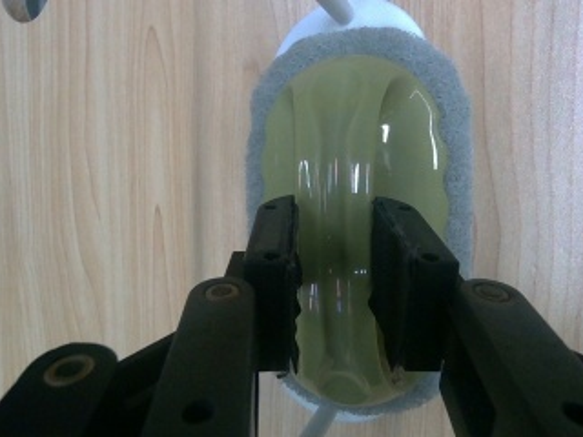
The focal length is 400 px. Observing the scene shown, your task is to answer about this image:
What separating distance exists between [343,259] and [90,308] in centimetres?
21.9

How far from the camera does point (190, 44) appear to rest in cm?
20.5

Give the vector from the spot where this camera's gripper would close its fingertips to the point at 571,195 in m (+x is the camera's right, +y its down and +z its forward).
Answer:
(0.094, -0.016, 0.033)

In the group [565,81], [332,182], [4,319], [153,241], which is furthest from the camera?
[4,319]

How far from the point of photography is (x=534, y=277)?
0.508 ft

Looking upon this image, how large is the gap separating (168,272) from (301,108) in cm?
15.8

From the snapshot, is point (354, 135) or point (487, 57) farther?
point (487, 57)

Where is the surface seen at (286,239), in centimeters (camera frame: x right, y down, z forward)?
(-0.1, 0.4, 8.4)

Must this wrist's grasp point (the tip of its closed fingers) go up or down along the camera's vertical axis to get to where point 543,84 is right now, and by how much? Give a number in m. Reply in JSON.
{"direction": "up", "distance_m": 0.058}

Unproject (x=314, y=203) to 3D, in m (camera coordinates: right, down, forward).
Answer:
(0.006, -0.004, 0.098)

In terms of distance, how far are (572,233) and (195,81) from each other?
184 millimetres

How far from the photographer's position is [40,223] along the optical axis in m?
0.266

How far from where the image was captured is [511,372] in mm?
53

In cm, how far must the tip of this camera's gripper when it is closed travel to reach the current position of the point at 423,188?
3.3

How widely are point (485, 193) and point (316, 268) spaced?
0.318ft

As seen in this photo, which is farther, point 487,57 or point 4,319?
point 4,319

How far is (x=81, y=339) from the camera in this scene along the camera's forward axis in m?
0.263

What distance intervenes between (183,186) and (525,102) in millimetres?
165

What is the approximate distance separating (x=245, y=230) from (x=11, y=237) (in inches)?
7.49

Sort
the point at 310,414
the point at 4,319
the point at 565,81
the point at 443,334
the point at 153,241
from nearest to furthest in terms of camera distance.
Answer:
1. the point at 443,334
2. the point at 565,81
3. the point at 310,414
4. the point at 153,241
5. the point at 4,319

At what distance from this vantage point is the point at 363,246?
0.323 ft

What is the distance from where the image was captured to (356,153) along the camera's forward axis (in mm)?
98

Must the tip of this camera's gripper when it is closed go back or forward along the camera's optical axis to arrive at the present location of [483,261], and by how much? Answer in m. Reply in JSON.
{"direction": "forward", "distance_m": 0.049}

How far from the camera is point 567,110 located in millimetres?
144

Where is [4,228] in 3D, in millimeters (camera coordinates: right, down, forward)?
(-204, 7, 282)

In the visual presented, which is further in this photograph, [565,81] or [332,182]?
[565,81]

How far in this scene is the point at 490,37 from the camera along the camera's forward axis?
0.499 ft
